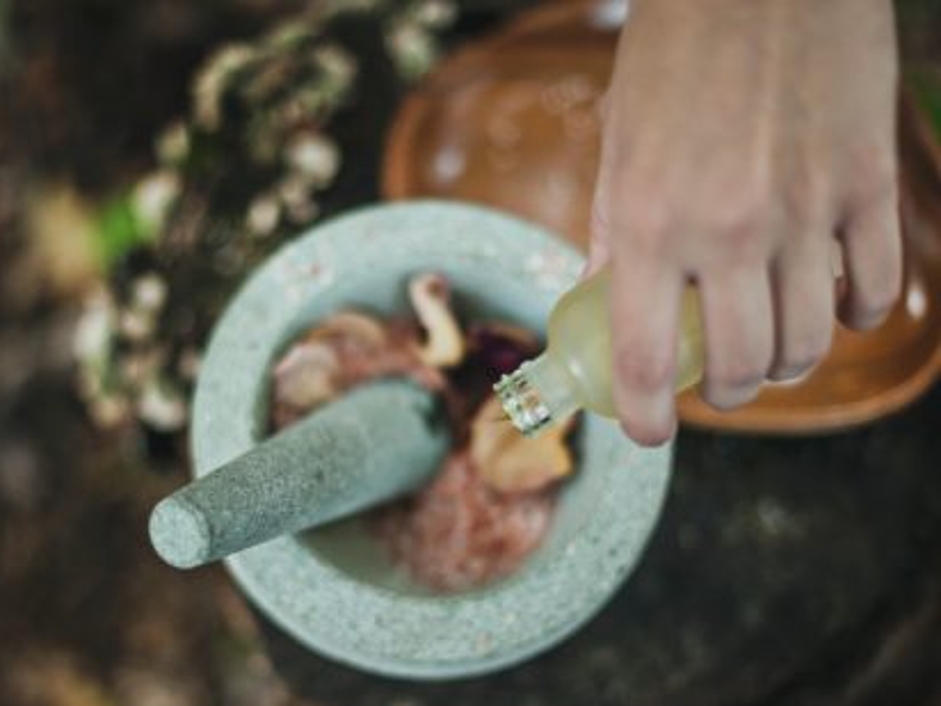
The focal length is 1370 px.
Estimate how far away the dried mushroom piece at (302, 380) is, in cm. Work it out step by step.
Edges: (307, 340), (307, 411)
Actual size ≈ 2.5 cm
Apparent size = 411 - 340 = 71 px
Distance = focal length × actual size / apparent size = 1370 × 2.5 / 71 = 48.2 cm
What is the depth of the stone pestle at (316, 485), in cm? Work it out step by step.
Edges: (150, 540), (440, 415)
Actual size ≈ 9.8 cm
Apparent size = √((440 - 150)² + (540 - 415)²) = 316 px
Distance = focal length × actual size / apparent size = 1370 × 9.8 / 316 = 42.5 cm
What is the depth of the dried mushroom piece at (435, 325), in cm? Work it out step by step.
Edges: (427, 272), (447, 368)
Actual size ≈ 3.4 cm
Apparent size = √((447 - 427)² + (368 - 272)²) = 98 px
Distance = focal length × actual size / apparent size = 1370 × 3.4 / 98 = 47.5 cm
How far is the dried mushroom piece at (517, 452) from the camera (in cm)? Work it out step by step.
Edges: (467, 451), (570, 451)
Actual size ≈ 3.5 cm
Apparent size = 570 - 467 = 103 px
Distance = focal length × actual size / apparent size = 1370 × 3.5 / 103 = 46.6 cm
